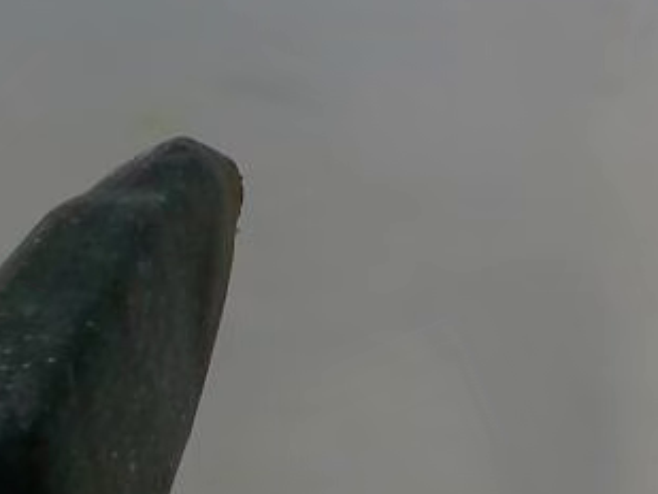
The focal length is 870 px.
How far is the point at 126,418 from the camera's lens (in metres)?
0.076

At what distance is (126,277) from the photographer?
7.5cm

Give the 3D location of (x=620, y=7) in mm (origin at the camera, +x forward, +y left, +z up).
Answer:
(370, -133, 109)

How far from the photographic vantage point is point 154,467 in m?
0.085

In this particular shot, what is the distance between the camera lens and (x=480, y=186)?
45.5 centimetres

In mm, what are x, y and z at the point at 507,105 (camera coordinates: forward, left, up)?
(421, -90, 71)

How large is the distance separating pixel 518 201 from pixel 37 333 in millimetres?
403

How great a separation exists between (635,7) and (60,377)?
14.18 inches

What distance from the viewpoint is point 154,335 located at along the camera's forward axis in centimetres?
8.1

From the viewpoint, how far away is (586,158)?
421mm

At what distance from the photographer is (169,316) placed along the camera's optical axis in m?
0.084

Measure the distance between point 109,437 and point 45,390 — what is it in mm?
10

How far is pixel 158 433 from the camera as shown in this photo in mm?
85

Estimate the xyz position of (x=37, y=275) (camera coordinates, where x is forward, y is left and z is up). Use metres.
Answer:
(0.074, 0.023, -0.002)

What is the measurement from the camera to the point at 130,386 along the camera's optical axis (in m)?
0.077

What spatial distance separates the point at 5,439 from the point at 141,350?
0.017 meters
